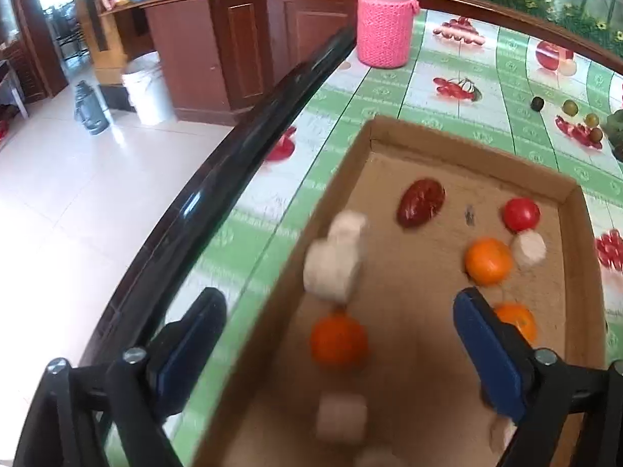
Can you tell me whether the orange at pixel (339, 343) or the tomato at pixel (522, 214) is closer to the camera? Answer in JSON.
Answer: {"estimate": "orange"}
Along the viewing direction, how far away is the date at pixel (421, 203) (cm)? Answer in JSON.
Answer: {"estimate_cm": 21.4}
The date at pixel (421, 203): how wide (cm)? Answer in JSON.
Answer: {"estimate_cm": 2.8}
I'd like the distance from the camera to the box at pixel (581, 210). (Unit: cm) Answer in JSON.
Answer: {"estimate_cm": 20.3}
